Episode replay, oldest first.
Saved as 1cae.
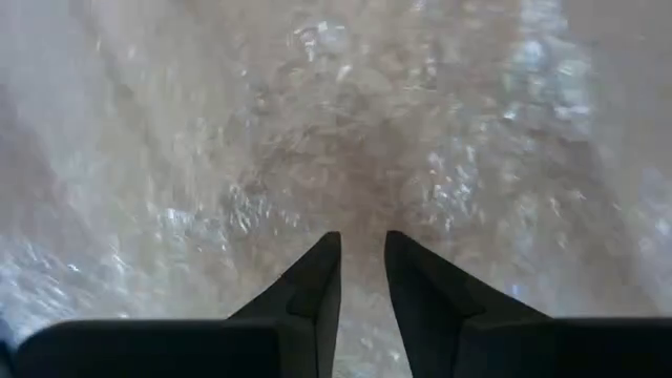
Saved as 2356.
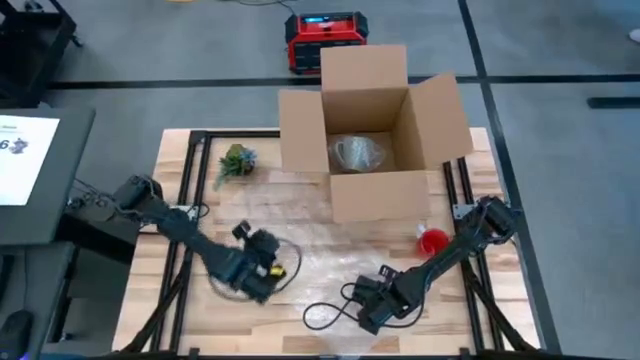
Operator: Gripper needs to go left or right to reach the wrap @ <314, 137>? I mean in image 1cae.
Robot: left
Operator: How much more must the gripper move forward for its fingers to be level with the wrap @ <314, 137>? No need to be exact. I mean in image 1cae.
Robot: 2 centimetres
